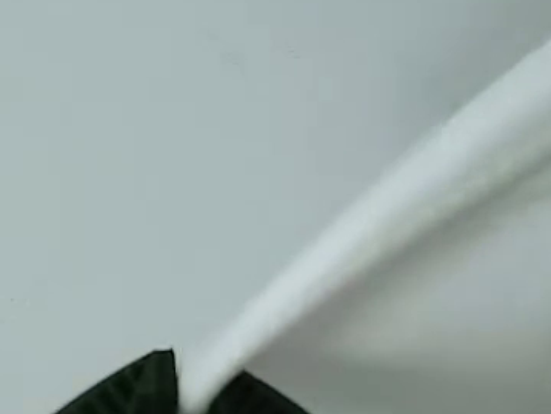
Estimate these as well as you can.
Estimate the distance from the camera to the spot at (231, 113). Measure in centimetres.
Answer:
42.2
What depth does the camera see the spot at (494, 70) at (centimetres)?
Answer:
44.5
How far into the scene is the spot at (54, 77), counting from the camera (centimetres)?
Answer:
39.4
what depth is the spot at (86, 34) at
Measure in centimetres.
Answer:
38.8
